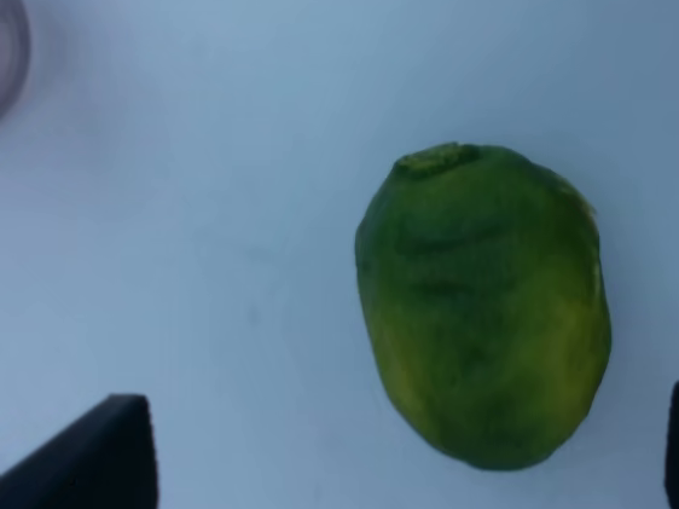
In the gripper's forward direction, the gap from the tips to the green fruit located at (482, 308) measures 70 mm.
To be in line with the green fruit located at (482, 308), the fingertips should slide 21 mm right.
